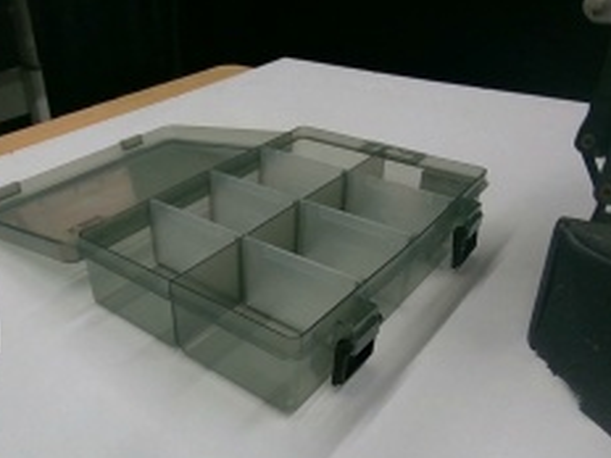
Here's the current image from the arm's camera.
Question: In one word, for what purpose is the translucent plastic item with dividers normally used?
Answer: Storage

Question: Please report the distance between the lens and the box located at <246, 340>. Give it in centimeters.
Answer: Seen from the camera, the box located at <246, 340> lies at a depth of 21.4 cm.

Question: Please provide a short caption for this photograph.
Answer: An open, translucent plastic organizer with empty compartments rests on a white surface.

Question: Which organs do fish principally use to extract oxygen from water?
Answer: Fish principally use their gills to extract oxygen from water.

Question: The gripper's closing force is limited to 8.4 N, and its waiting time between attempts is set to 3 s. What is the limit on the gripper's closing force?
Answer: The gripper's closing force is limited to 8.4 N.

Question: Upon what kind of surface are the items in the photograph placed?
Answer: A white-covered tabletop

